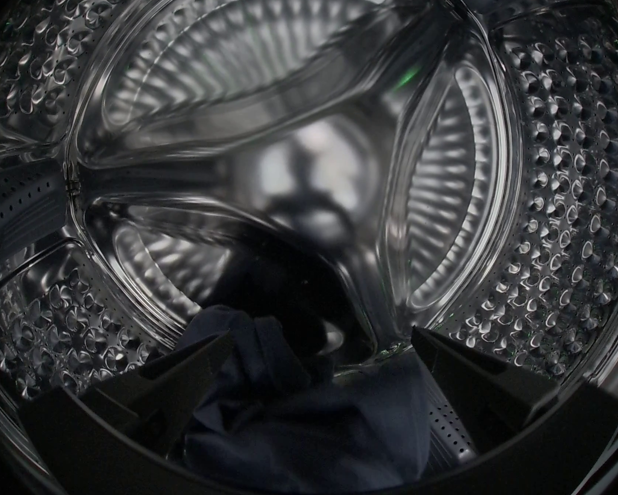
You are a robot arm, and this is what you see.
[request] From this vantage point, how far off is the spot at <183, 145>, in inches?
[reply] approx. 4.3 inches
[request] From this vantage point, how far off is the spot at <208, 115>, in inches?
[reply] approx. 4.1 inches
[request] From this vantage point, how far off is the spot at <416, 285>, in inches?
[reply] approx. 7.7 inches
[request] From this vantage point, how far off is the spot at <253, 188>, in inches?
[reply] approx. 4.9 inches
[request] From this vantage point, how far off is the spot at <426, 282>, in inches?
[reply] approx. 7.8 inches
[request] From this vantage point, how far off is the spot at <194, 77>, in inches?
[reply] approx. 3.5 inches
